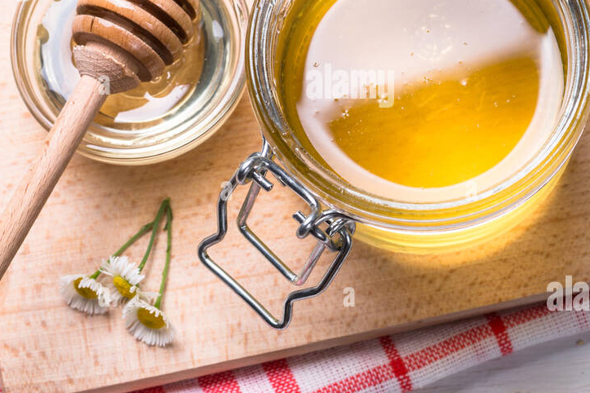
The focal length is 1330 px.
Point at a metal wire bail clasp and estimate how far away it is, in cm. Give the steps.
Position in the image: (308, 225)
Edges: (242, 164), (314, 295)
Apparent size = sqrt((314 - 242)^2 + (295 - 164)^2) = 149 px
Physical size ≈ 4.1 cm
Distance from the camera = focal length * physical size / apparent size = 1330 * 4.1 / 149 = 36.6 cm
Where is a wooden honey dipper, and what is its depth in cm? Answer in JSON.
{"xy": [109, 63], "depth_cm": 37.5}
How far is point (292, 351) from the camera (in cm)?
40.4
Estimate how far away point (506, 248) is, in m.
0.399
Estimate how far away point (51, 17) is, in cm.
40.8
